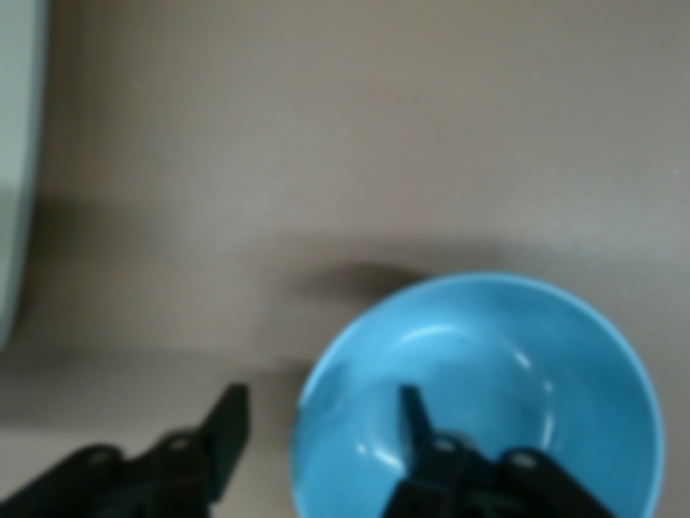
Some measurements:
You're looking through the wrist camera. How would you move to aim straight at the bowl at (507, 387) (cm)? 8.5 right, 0.1 up
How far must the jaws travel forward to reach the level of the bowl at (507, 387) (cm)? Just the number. 3.2
